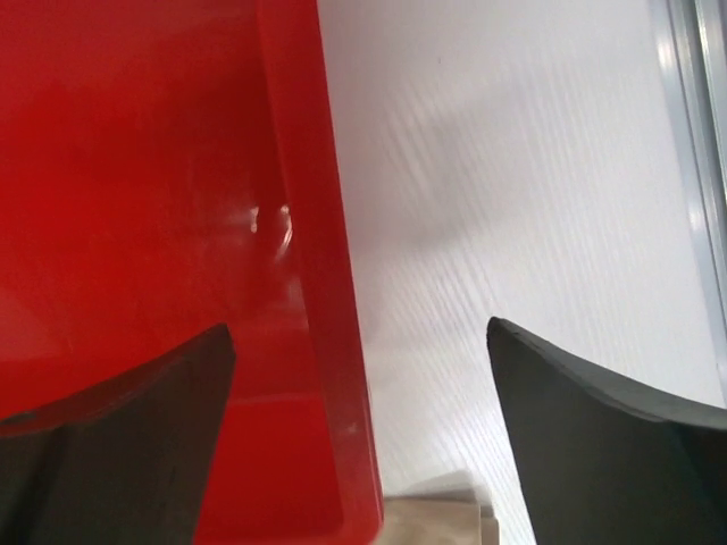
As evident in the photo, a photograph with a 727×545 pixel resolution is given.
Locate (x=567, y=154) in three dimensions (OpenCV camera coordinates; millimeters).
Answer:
(102, -66, 224)

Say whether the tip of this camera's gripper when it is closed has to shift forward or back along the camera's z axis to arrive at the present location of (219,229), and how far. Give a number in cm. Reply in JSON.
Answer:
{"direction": "forward", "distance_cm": 7.5}

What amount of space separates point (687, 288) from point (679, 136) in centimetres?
8.6

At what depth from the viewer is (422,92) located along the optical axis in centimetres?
21.3

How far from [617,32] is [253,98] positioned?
0.176 m

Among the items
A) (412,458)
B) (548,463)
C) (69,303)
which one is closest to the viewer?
(548,463)

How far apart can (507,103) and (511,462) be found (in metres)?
0.218

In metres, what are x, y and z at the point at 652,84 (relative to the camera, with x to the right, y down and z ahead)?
(0.140, -0.098, 0.214)

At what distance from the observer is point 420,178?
22.5 centimetres

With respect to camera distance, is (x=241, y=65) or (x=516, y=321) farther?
(x=516, y=321)

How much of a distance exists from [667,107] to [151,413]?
260 millimetres

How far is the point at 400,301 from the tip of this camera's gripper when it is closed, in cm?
9.9

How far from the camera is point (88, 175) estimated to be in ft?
0.709

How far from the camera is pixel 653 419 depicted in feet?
0.218

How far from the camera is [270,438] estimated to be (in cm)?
24.5

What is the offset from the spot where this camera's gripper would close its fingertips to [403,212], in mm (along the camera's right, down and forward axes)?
(20, -54, 81)

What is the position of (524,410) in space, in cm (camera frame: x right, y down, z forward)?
(4.1, 3.4, 11.7)

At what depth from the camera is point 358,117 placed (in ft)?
0.704

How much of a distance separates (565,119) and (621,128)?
0.100 feet

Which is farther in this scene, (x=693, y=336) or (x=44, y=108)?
(x=693, y=336)

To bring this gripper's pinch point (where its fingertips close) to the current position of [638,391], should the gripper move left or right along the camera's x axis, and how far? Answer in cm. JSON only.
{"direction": "right", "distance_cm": 5.4}

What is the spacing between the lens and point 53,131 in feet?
0.686

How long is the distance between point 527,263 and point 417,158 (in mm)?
84

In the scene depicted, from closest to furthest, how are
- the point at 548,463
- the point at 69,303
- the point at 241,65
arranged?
1. the point at 548,463
2. the point at 241,65
3. the point at 69,303

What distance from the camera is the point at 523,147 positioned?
222 mm

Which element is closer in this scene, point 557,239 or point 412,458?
point 557,239

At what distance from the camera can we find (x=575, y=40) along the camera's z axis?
0.680 feet
